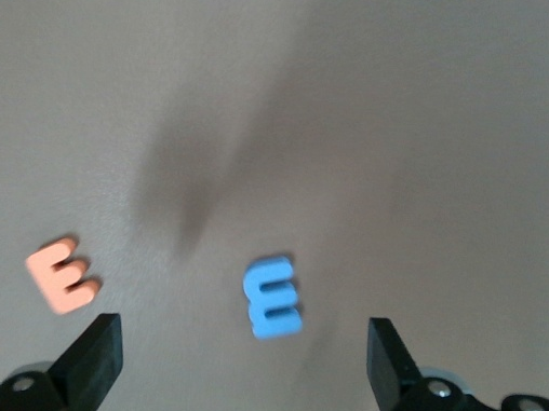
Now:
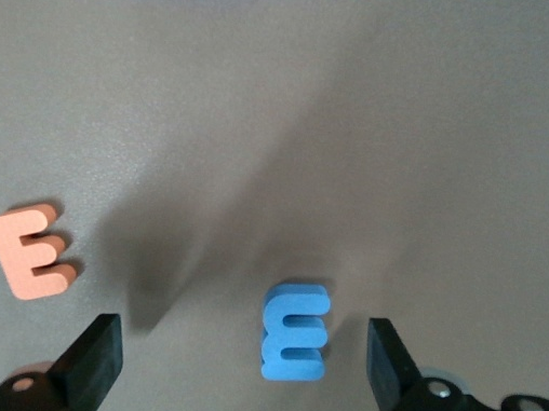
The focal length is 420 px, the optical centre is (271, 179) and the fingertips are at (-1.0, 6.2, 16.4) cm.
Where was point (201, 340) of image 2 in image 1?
[202, 320]
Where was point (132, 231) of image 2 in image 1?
[133, 245]
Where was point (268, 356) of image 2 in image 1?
[255, 320]
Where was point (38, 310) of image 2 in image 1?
[75, 320]
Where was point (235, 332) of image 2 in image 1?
[227, 307]
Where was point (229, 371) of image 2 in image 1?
[230, 339]
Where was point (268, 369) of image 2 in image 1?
[258, 330]
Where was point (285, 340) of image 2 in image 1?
[265, 304]
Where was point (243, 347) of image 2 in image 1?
[237, 318]
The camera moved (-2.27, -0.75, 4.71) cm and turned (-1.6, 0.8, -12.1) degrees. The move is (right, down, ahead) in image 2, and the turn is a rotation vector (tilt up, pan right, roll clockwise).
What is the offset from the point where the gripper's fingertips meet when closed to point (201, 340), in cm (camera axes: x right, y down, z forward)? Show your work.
In image 1: (202, 320)
Lens distortion: small
Without the rotation = (202, 320) rotated by (1.6, -0.8, 12.1) degrees = (170, 289)
Parallax in y = 289 − 340 = -51 px
Pixels from centre = 289 − 179 = 110 px
Depth = (focal length × move down − pixels from centre × move ahead) ÷ parallax = (420 × (-0.75) − 110 × 4.71) ÷ (-51) = (-315 − 518.1) ÷ (-51) = -833.1 ÷ (-51) = 16.3 cm
Right of the camera = (x − centre x) × depth ÷ focal length = (201 − 271) × 16.3 ÷ 420 = -2.7 cm
Down from the camera = (y − centre y) × depth ÷ focal length = (340 − 179) × 16.3 ÷ 420 = 6.2 cm
From the fingertips = (right, down, depth) − fingertips = (-2.7, 6.2, 16.3) − (-1.0, 6.2, 16.4) = (-1.7, 0.0, -0.1) cm
Between the fingers? yes
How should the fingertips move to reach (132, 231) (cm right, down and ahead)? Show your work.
In image 1: (133, 245)
Lens distortion: small
Without the rotation = (133, 245) rotated by (1.6, -0.8, 12.1) degrees = (117, 202)
Parallax in y = 202 − 231 = -29 px
Pixels from centre = 202 − 179 = 23 px
Depth = (focal length × move down − pixels from centre × move ahead) ÷ parallax = (420 × (-0.75) − 23 × 4.71) ÷ (-29) = (-315 − 108.33) ÷ (-29) = -423.33 ÷ (-29) = 14.6 cm
Right of the camera = (x − centre x) × depth ÷ focal length = (132 − 271) × 14.6 ÷ 420 = -4.8 cm
Down from the camera = (y − centre y) × depth ÷ focal length = (231 − 179) × 14.6 ÷ 420 = 1.8 cm
From the fingertips = (right, down, depth) − fingertips = (-4.8, 1.8, 14.6) − (-1.0, 6.2, 16.4) = (-3.8, -4.4, -1.8) cm
Between the fingers? no
